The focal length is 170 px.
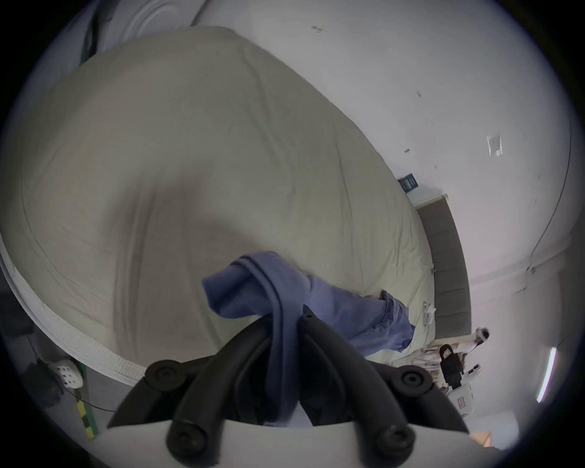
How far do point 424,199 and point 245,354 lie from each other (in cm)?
174.6

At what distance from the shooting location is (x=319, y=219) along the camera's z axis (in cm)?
34.6

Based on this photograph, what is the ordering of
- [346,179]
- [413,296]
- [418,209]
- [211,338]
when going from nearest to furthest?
[211,338], [346,179], [413,296], [418,209]

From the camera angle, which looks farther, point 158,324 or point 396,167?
point 396,167

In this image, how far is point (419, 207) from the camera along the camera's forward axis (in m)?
1.256

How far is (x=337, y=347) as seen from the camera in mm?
63

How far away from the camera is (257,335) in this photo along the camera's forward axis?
75mm

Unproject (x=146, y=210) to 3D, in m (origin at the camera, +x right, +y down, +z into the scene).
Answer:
(-0.177, -0.030, 0.158)

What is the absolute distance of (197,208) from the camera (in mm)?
201

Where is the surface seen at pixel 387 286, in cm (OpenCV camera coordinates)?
(29.2, 16.1, 47.0)

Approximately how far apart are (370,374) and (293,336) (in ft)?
0.158

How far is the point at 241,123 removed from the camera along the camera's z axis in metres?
0.285

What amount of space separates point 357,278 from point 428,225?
1.227 meters

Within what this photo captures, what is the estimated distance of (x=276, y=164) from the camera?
1.023ft

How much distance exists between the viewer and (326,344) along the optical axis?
0.217 ft

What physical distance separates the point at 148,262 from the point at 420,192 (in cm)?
172.3

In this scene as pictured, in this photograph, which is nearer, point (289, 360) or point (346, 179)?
point (289, 360)

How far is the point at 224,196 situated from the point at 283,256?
0.125m

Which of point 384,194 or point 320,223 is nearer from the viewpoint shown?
point 320,223

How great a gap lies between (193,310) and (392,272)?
1.893 ft

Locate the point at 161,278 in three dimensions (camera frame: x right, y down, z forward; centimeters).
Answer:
(-14.7, 4.9, 15.4)

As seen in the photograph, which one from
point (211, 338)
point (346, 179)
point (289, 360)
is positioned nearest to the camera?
point (289, 360)

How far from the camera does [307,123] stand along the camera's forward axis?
0.449m
